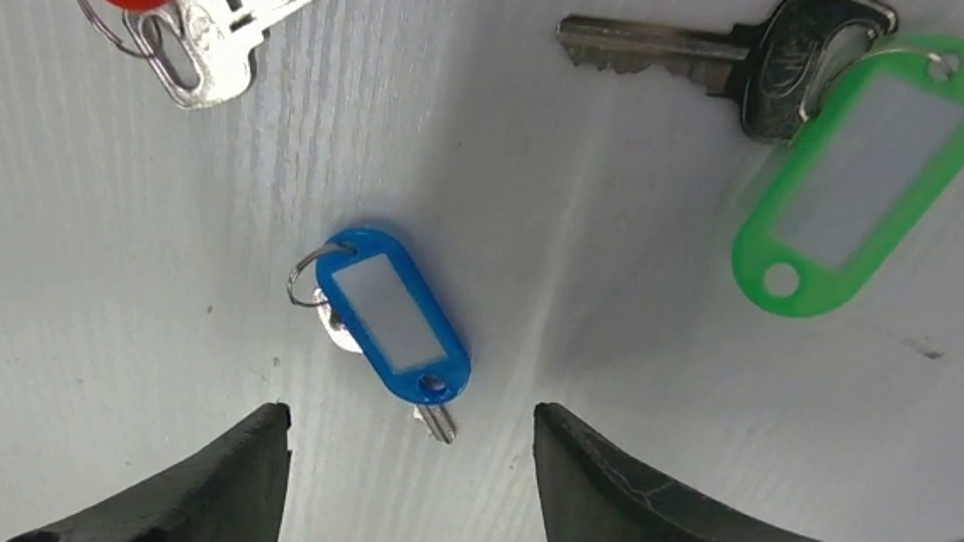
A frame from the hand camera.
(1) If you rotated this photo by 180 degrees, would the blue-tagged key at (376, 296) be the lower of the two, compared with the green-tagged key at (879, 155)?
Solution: No
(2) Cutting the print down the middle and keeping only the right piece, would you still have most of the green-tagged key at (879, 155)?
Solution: Yes
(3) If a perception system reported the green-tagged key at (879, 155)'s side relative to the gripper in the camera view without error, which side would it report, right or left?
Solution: Right
